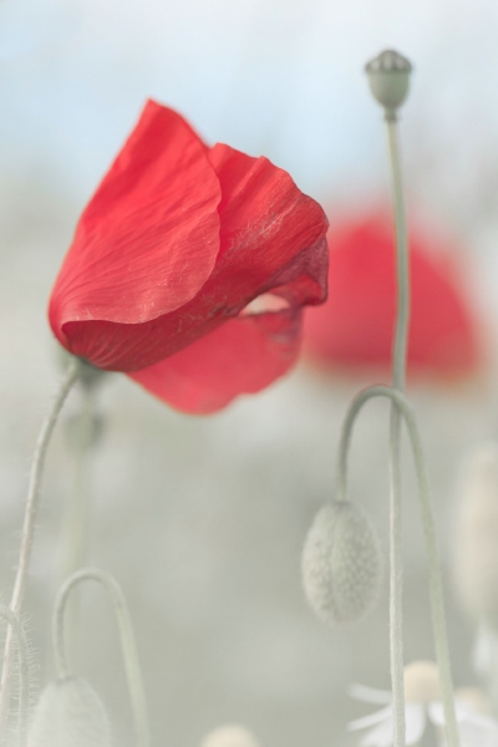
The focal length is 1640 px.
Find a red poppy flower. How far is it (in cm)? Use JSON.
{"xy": [191, 268], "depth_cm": 26.3}
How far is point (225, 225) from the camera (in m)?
0.271
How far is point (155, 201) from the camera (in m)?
0.277
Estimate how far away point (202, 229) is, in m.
0.263
